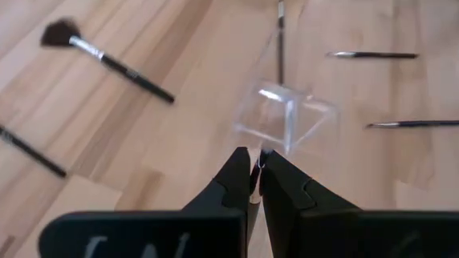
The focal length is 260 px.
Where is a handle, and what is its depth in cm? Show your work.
Position in the image: (130, 74)
Endpoints: (103, 57), (173, 101)
Size in pixels = √((173 - 103)² + (101 - 57)²) = 83 px
Physical size ≈ 8.4 cm
Depth = focal length × physical size / size in pixels = 260 × 8.4 / 83 = 26.3 cm
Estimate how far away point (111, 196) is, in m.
0.201
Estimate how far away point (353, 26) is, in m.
0.363
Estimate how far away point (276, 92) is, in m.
0.280
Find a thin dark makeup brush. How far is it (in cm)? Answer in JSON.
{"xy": [22, 144], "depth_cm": 20.6}
